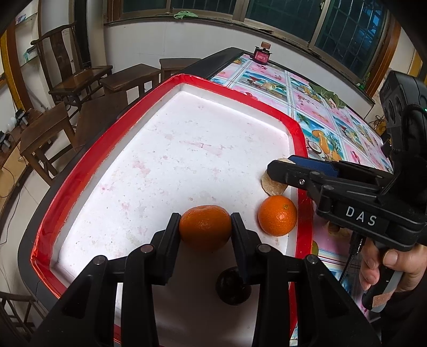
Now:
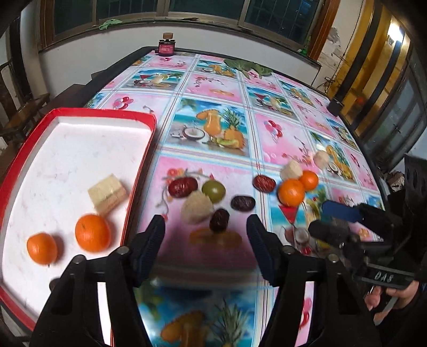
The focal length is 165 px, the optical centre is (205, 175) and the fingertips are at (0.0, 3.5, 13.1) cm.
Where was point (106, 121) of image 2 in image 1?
[247, 110]
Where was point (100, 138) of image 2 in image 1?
[246, 125]
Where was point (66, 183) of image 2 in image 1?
[221, 157]
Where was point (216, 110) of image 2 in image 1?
[322, 131]
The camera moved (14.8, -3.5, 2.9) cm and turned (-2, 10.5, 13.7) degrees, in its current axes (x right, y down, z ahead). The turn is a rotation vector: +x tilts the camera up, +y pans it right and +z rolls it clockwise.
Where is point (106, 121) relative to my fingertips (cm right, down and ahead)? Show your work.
In image 1: (247, 110)
Lens distortion: too large to triangulate
Depth by eye ~ 21.0 cm
Right of the camera ~ -15.2 cm
Down from the camera ~ -8.2 cm
Offset = (right, down, depth) - fingertips = (-15.2, -8.2, 21.0) - (0.0, 3.5, 13.1) = (-15.2, -11.7, 7.9) cm
Between the fingers? no
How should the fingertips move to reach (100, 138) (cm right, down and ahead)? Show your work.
In image 1: (246, 125)
Lens distortion: too large to triangulate
Depth by eye ~ 19.7 cm
Right of the camera ~ -14.9 cm
Down from the camera ~ -5.1 cm
Offset = (right, down, depth) - fingertips = (-14.9, -5.1, 19.7) - (0.0, 3.5, 13.1) = (-14.9, -8.6, 6.6) cm
Between the fingers? no
